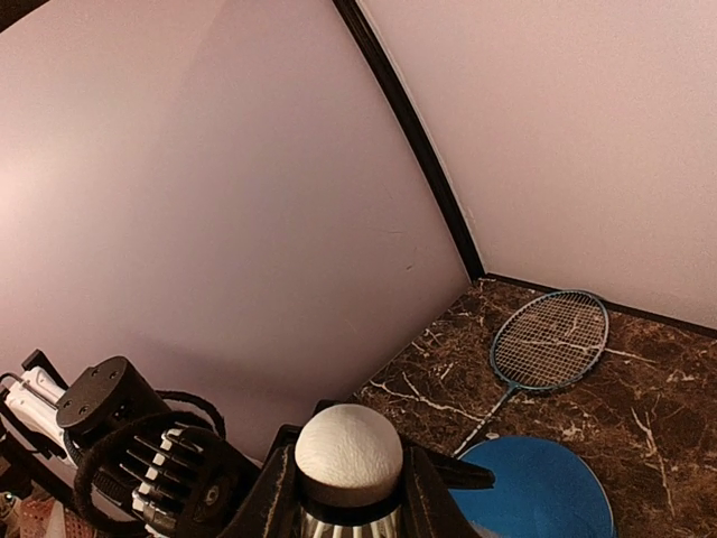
[INFO] depth at the surface at column 655, row 144: 0.37 m
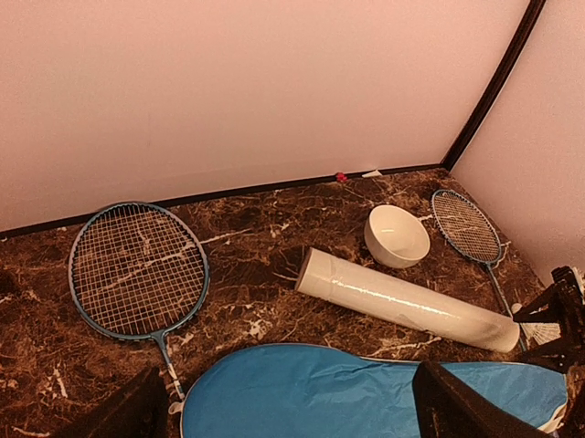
[INFO] depth at the surface at column 21, row 322: 0.30 m
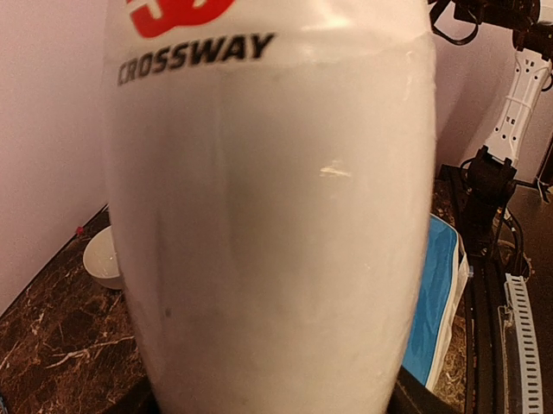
[INFO] depth at the surface at column 129, row 343: 0.34 m
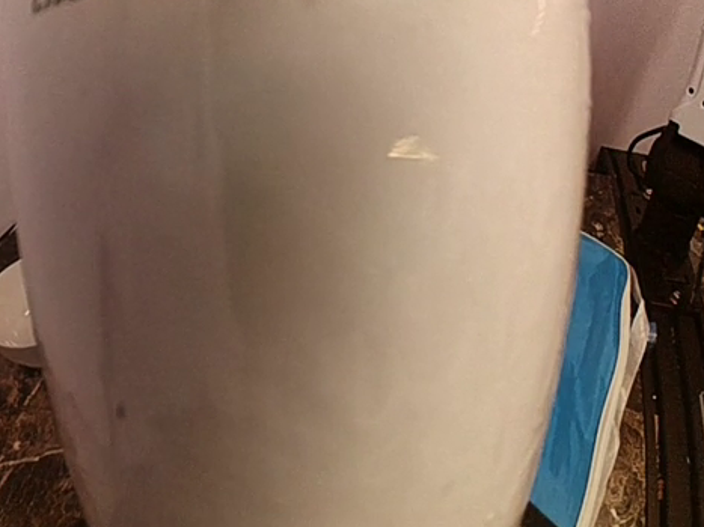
[INFO] depth at the surface at column 468, row 86: 0.04 m
